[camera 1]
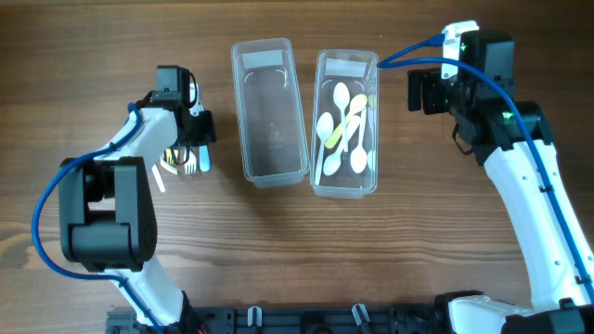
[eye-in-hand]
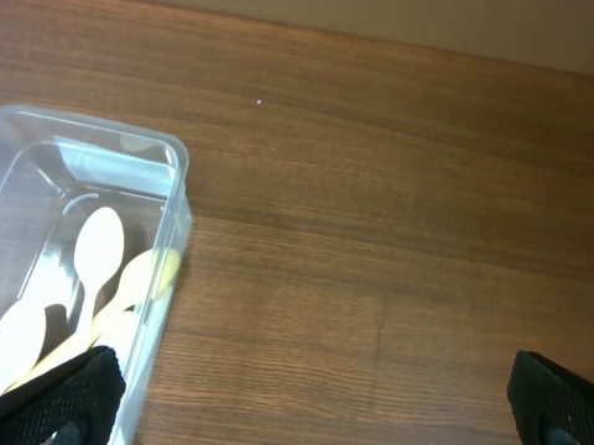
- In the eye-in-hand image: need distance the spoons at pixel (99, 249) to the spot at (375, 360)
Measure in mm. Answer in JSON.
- {"value_mm": 239}
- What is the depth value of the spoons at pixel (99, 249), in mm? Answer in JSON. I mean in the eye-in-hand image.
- {"value_mm": 320}
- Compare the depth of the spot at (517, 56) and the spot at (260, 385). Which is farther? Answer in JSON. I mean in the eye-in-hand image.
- {"value": "spot at (517, 56)"}
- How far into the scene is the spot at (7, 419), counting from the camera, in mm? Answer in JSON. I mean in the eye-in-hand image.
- {"value_mm": 64}
